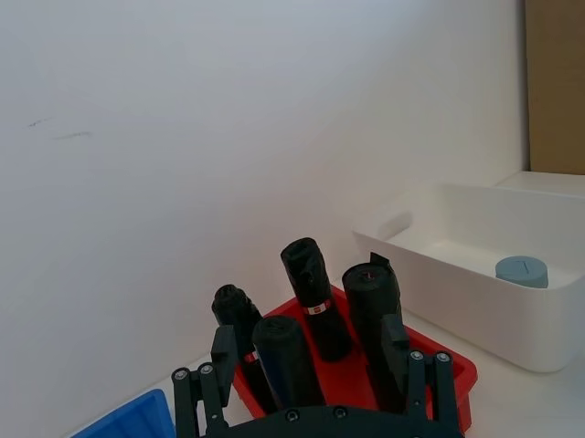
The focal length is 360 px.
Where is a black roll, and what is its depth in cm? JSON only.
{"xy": [302, 257], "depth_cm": 39.0}
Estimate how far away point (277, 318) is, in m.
0.29
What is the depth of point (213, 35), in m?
0.47
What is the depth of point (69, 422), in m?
0.45
